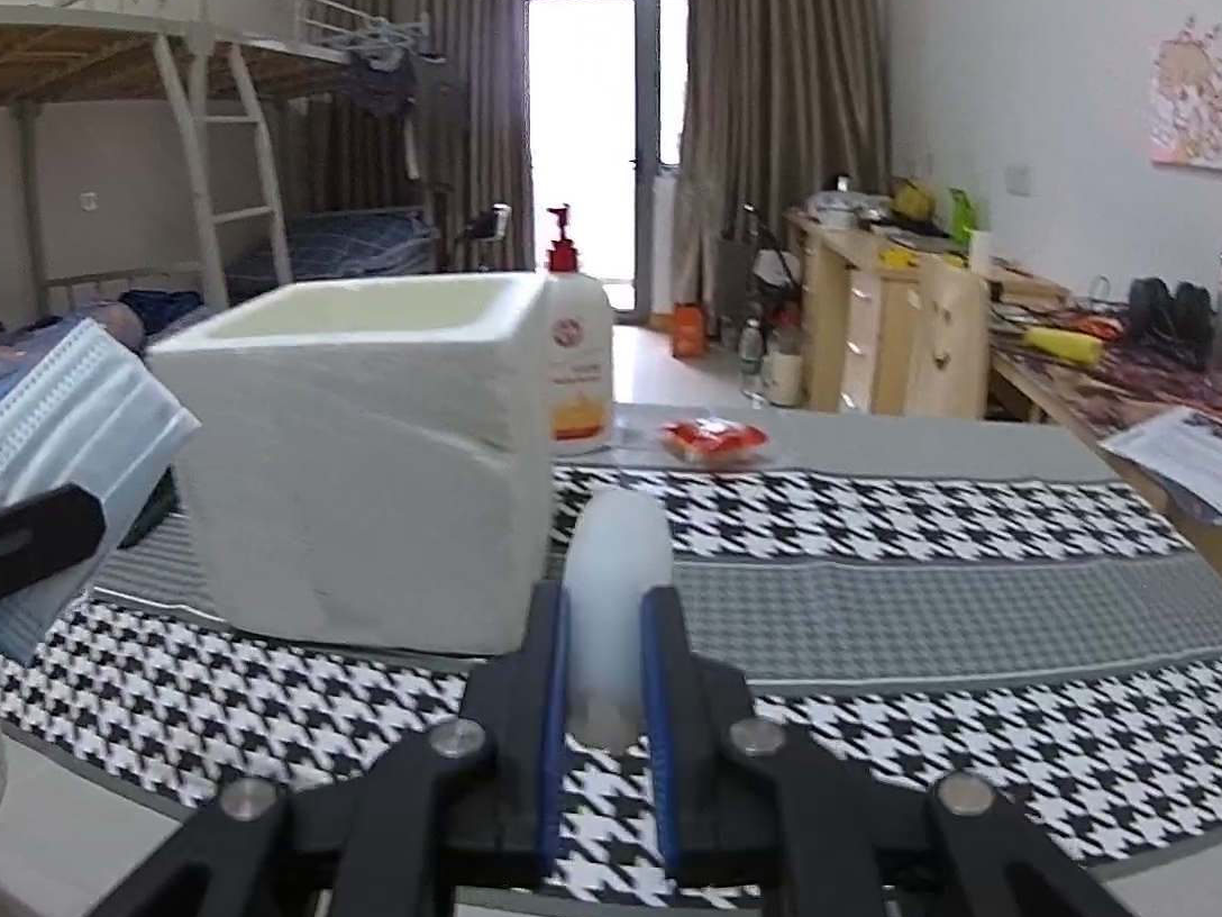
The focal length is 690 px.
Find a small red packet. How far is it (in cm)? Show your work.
Pixel: (699, 441)
Opposite edges: (663, 442), (767, 442)
Size in the image = 767 - 663 = 104 px
Physical size ≈ 8.4 cm
Depth = focal length × physical size / size in the image = 690 × 8.4 / 104 = 55.7 cm
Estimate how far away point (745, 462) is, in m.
0.54
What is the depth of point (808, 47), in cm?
316.5
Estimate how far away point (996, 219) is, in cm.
201.4
